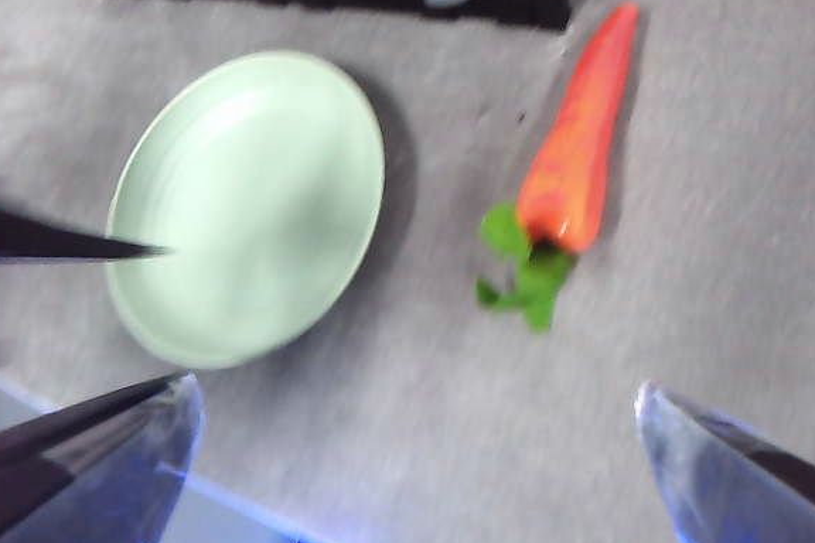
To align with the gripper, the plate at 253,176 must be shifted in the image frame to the right.
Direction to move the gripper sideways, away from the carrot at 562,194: left.
